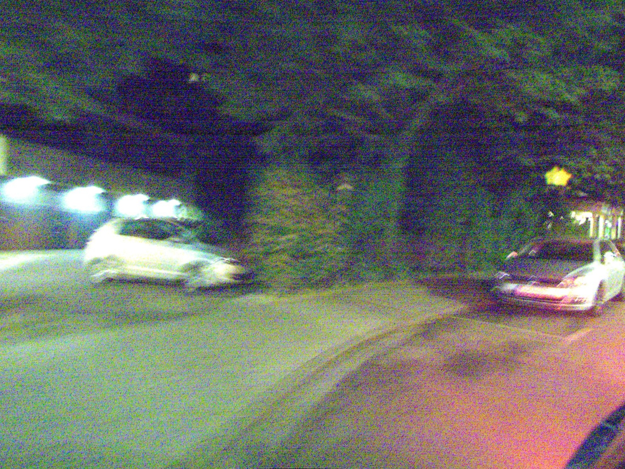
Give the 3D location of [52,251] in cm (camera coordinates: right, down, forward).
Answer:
(-985, 61, 1437)

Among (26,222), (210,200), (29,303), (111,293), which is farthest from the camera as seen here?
(210,200)

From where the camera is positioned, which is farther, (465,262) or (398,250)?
(465,262)

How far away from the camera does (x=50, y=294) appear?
7436 millimetres

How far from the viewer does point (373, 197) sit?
361 inches

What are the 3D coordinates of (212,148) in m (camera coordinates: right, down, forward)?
(-4.93, -4.10, 18.98)

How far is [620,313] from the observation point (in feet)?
24.4

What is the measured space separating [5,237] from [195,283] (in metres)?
9.09

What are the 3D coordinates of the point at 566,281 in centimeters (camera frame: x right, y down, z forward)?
(448, 80, 701)

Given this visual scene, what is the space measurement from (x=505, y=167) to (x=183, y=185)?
49.8 ft

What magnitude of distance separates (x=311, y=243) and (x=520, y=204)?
36.1ft

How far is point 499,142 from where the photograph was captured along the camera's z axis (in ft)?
50.2

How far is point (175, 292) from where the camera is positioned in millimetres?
8087

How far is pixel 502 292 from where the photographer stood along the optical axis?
7.85 m

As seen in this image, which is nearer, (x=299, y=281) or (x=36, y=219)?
(x=299, y=281)

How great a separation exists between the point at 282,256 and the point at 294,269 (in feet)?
1.31

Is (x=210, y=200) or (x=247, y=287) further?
(x=210, y=200)

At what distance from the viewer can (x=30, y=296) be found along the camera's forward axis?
7.23 meters

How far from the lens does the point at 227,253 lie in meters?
8.34

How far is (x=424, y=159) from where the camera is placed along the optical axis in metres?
11.1

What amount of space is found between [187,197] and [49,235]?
24.0 feet

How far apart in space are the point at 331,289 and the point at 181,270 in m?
3.28

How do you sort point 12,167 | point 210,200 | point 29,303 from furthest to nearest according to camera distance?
1. point 210,200
2. point 12,167
3. point 29,303
